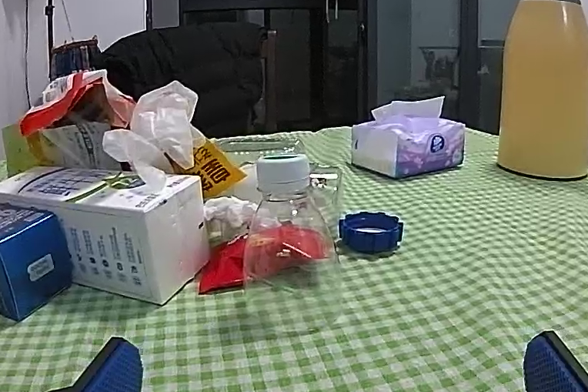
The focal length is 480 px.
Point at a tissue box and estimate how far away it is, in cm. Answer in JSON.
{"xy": [406, 147], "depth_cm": 58.0}
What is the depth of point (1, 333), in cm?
25.0
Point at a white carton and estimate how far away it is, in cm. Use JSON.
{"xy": [115, 225], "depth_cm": 28.6}
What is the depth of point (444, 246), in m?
0.40
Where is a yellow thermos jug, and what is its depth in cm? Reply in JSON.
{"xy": [549, 79], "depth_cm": 56.6}
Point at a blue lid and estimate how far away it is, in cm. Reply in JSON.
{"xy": [371, 232], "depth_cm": 40.2}
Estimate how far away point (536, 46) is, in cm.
56.6
